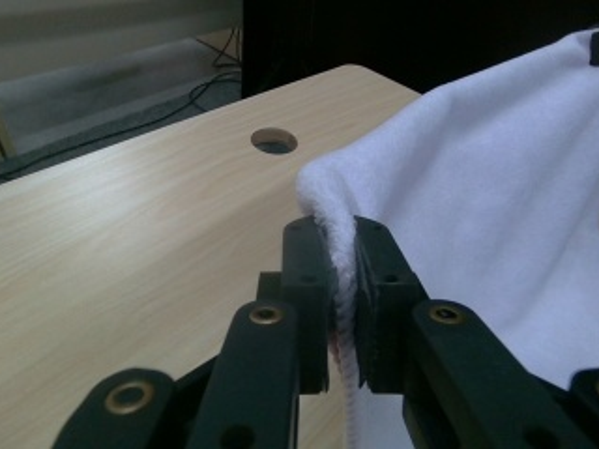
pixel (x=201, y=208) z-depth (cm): 34
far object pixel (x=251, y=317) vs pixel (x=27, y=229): pixel (x=27, y=229)
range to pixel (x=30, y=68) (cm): 122
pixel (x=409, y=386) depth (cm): 7
